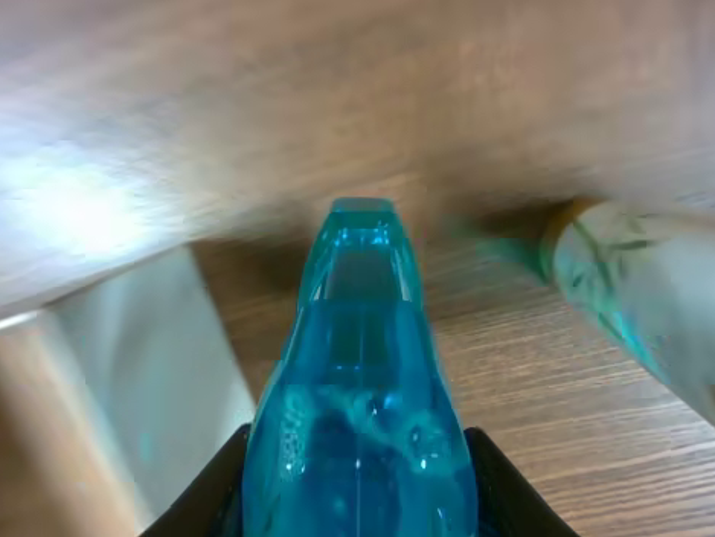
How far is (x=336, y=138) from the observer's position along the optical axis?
0.220 m

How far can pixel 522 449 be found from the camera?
0.248 metres

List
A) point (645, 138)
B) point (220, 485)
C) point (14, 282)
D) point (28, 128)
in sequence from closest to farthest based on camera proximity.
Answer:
1. point (220, 485)
2. point (645, 138)
3. point (28, 128)
4. point (14, 282)

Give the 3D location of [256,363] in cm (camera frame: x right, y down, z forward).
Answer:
(-5.0, 4.8, 25.0)

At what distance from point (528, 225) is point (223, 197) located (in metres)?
0.140

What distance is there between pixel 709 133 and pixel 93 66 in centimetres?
27.1

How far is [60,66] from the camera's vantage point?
22.4 cm

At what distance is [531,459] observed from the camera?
0.249m

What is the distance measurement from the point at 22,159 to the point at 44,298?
68 millimetres

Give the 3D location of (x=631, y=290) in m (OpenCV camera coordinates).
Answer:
(0.075, 0.006, 0.131)

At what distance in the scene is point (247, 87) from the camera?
219 mm

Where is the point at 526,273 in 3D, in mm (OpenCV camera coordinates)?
(79, 2, 227)

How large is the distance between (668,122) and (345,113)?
139mm

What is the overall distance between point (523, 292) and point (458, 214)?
4.8 cm

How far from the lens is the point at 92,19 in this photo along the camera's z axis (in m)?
0.218

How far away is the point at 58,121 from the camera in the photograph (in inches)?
9.08

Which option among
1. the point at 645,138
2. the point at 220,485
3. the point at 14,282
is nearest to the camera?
the point at 220,485

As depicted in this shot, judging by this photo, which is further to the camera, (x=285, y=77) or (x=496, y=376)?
(x=496, y=376)

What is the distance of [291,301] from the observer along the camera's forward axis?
0.790 ft

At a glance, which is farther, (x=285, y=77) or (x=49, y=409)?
(x=49, y=409)

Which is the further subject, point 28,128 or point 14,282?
point 14,282

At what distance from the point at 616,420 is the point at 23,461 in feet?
1.038

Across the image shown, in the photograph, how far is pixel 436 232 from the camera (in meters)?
0.226
